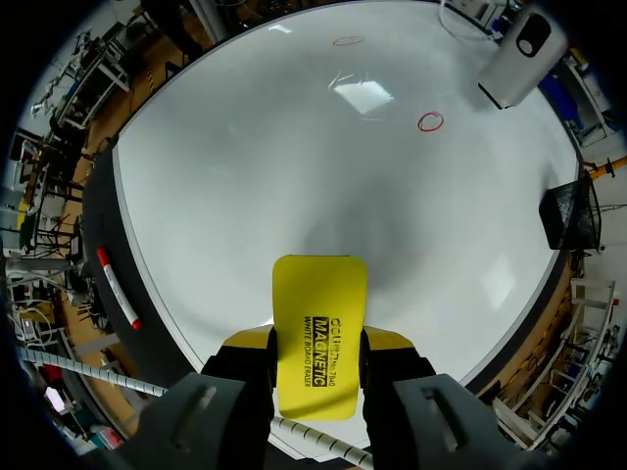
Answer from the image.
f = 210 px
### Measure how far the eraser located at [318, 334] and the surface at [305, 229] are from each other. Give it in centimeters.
9.4 centimeters.

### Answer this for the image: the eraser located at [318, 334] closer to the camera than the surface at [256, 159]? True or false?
True.

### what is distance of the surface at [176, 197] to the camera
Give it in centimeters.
17.6 centimeters.

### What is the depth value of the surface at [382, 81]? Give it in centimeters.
17.4 centimeters.

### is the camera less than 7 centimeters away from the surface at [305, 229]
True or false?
False.

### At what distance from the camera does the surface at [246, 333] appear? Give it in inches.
3.3 inches.

